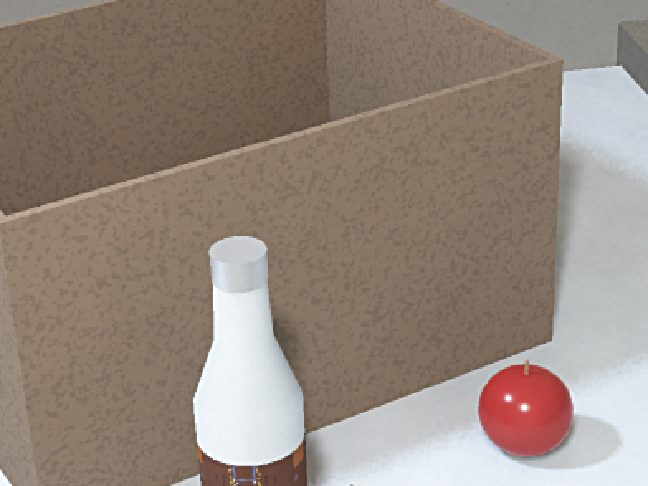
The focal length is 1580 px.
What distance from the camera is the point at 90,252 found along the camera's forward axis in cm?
92.0

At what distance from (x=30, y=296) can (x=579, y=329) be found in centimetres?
44.6

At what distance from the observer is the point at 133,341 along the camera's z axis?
962mm

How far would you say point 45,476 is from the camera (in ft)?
3.18

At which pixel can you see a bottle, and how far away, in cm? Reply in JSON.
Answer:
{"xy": [252, 452], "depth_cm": 84.6}

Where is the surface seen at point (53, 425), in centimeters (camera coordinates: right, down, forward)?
(-16.4, 11.1, 95.6)

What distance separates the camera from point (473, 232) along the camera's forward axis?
1.08m

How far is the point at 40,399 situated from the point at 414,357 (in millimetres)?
278

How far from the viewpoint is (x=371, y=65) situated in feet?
4.14

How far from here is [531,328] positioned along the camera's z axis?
1146 millimetres

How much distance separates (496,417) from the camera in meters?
1.02

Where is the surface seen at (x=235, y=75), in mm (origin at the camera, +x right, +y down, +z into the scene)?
(-72, -136, 1279)

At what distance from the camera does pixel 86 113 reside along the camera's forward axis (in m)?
1.22
